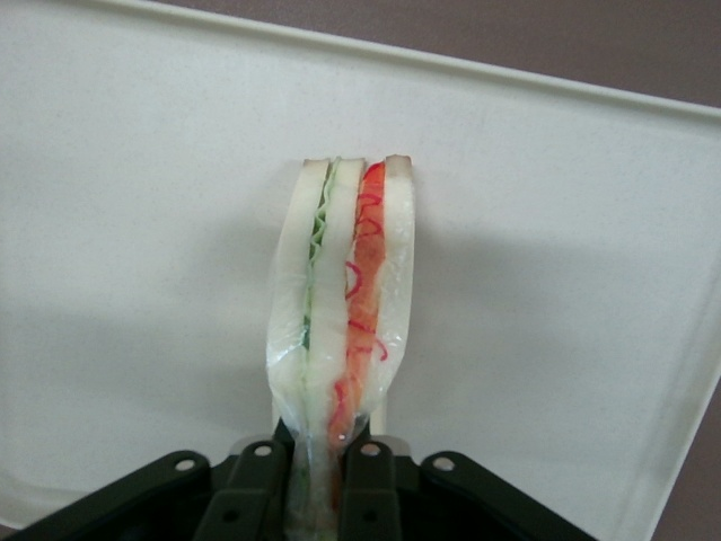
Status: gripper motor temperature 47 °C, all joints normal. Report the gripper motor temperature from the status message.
47 °C
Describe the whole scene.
A black two-fingered gripper holds a wrapped sandwich upright by one end over a pale, whitish tray. The sandwich has white bread with a green layer and an orange-red layer. A brownish surface shows beyond the edges of the tray.
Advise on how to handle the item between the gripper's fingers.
Grip it gently so the soft bread isn't crushed and the filling isn't squeezed out.
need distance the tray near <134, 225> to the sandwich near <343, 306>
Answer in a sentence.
The estimated distance from the sandwich near <343, 306> to the tray near <134, 225> is 12.5 cm.
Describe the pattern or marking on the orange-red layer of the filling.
Thin, curly pinkish-red strands
